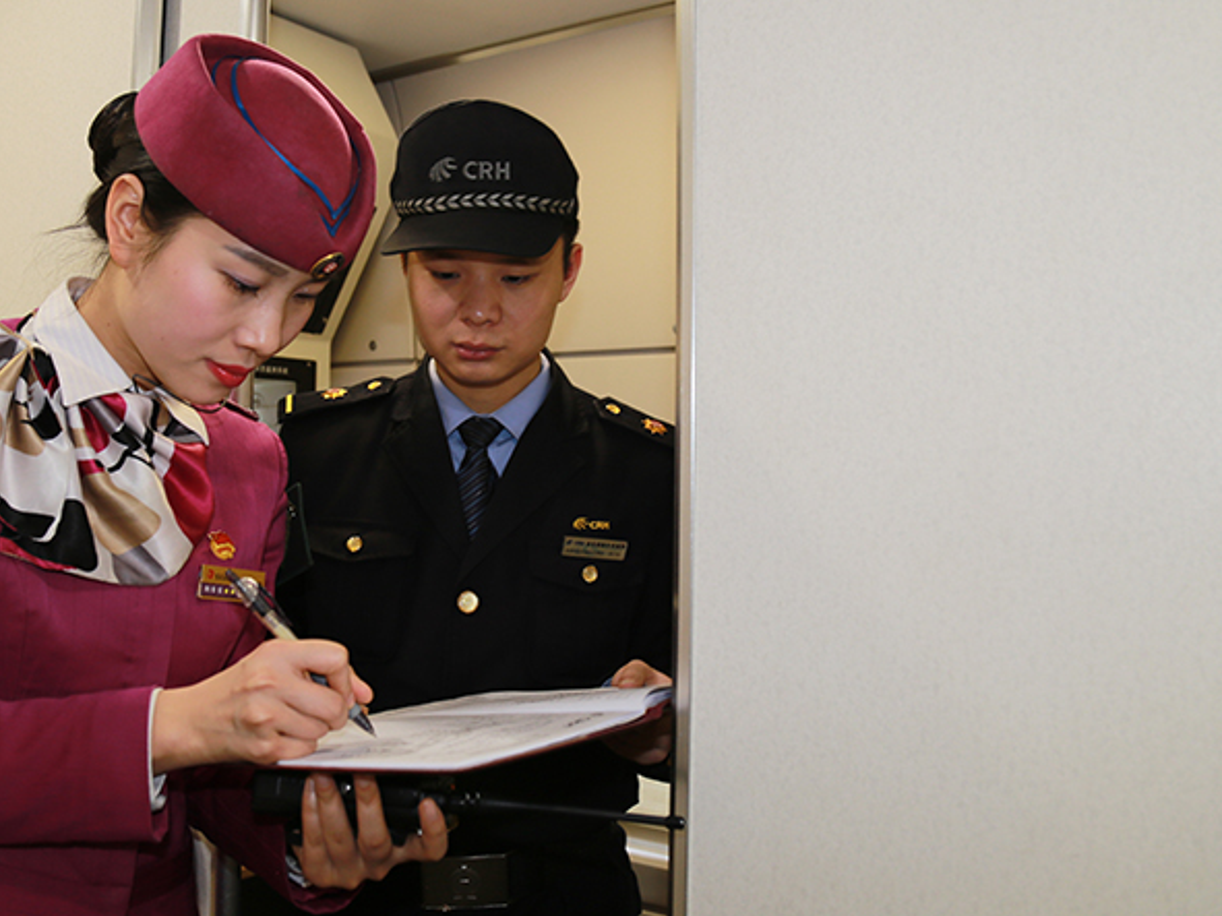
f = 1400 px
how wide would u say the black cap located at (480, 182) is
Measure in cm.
16.8 cm
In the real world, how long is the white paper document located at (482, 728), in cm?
24.7 cm
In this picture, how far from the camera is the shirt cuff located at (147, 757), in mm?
875 mm
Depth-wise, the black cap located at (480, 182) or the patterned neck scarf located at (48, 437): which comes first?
the patterned neck scarf
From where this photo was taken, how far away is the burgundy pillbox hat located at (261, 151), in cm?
97.5 cm
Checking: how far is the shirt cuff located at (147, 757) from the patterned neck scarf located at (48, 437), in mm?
237 mm
